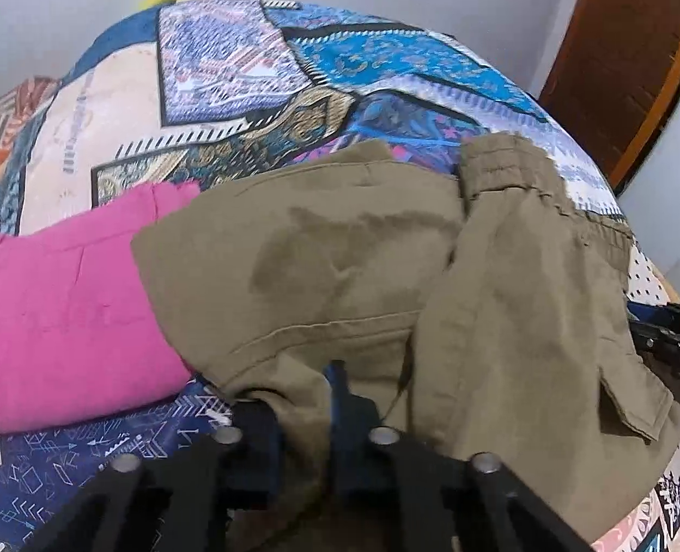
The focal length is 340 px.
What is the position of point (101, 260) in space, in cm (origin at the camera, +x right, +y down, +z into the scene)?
(-14.1, -1.1, 16.2)

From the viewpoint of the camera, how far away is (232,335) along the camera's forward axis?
11.0cm

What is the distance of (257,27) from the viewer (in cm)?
36.5

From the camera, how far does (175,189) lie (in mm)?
210

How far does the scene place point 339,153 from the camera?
0.501 ft

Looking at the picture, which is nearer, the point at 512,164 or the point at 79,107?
the point at 512,164

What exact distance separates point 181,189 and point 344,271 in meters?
0.158

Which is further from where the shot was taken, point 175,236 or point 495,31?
point 495,31

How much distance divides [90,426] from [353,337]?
0.127m

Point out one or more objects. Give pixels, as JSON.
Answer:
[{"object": "brown wooden door", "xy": [625, 50]}]

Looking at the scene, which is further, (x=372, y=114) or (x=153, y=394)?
(x=372, y=114)

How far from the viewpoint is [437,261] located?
13.0cm

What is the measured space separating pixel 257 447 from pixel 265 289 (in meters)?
0.056

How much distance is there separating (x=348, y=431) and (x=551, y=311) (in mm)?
86

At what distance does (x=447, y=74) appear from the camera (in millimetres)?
313

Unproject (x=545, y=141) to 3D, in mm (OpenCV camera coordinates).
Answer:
(217, -140, 281)

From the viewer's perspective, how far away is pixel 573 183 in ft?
0.893

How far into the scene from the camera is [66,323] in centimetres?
13.2
